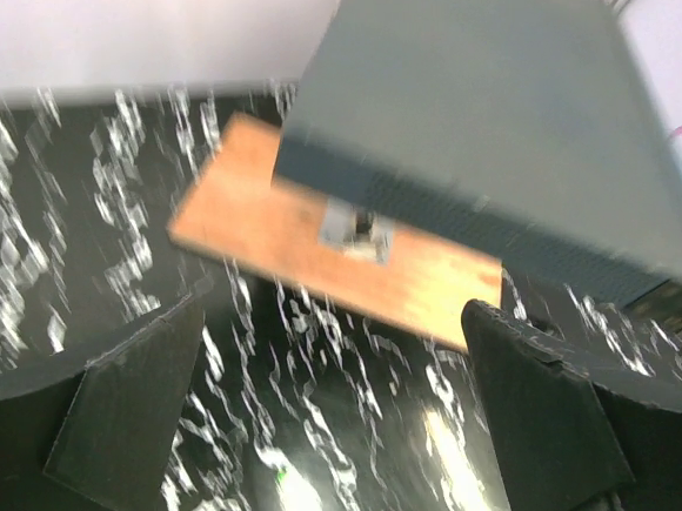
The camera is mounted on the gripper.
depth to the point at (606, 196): 29.4 cm
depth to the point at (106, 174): 57.0 cm
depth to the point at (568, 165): 30.3 cm
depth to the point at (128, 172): 58.2 cm
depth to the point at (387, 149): 25.5 cm
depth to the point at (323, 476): 47.0 cm
